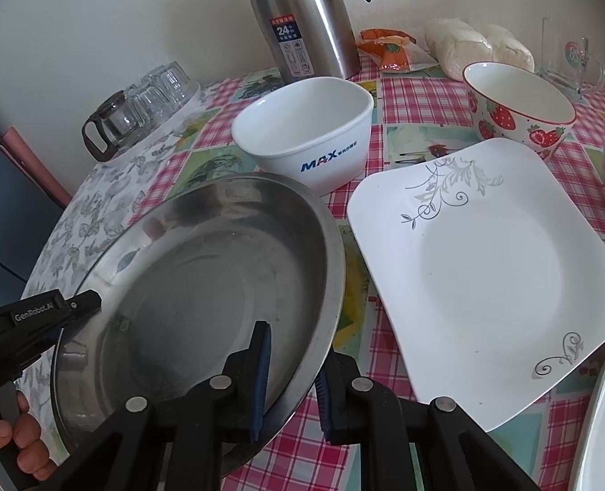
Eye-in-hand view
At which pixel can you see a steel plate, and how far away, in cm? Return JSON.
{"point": [211, 282], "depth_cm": 18}
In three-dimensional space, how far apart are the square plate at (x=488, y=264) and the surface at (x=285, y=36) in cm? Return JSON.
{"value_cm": 35}
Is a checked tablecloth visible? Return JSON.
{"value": true}
